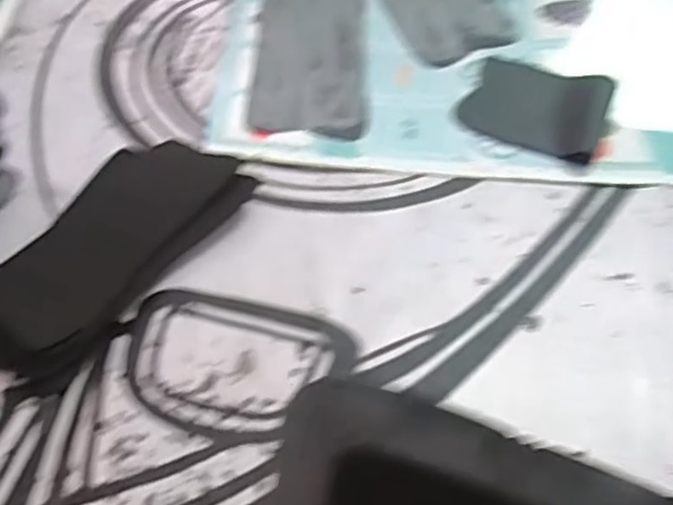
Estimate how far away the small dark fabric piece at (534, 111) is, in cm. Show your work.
Endpoints: (464, 96), (603, 136)
Real size ≈ 11.7 cm
Size in the image = √((603 - 464)² + (136 - 96)²) = 145 px
Focal length ≈ 650 px
Distance from the camera = focal length × real size / size in the image = 650 × 11.7 / 145 = 52.4 cm
